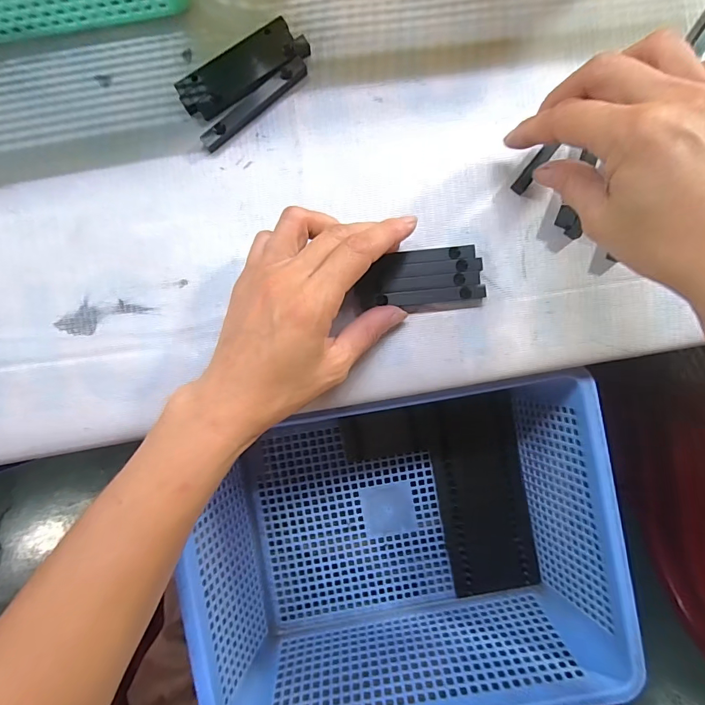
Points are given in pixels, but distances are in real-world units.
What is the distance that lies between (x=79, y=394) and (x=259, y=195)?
16.7 centimetres

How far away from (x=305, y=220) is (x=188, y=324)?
9.8 centimetres

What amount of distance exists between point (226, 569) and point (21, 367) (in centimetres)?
20.8

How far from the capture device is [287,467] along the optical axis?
1.253 ft

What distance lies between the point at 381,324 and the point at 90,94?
8.85 inches

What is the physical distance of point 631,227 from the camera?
17.9 centimetres

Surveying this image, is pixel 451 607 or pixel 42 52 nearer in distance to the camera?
pixel 42 52

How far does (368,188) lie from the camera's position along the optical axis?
0.831ft

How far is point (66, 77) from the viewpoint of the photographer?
0.25 meters

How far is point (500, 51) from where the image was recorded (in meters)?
0.25

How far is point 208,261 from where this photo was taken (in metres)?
0.26

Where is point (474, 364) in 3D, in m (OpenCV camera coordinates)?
(0.076, 0.008, 0.258)

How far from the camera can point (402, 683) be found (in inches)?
12.17

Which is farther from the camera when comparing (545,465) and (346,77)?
(545,465)

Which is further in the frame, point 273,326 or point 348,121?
point 348,121

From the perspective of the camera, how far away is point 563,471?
0.32 m

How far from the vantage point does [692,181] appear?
0.16 metres

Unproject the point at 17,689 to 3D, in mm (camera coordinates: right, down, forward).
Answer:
(-152, 153, 189)

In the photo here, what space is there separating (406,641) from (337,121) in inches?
15.60

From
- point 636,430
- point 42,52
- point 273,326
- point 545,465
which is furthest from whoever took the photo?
point 636,430

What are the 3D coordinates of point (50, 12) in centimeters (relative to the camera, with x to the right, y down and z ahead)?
(-16.5, -18.6, 22.7)

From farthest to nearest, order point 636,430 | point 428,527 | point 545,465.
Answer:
point 636,430 > point 428,527 > point 545,465

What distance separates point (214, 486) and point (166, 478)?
25 millimetres
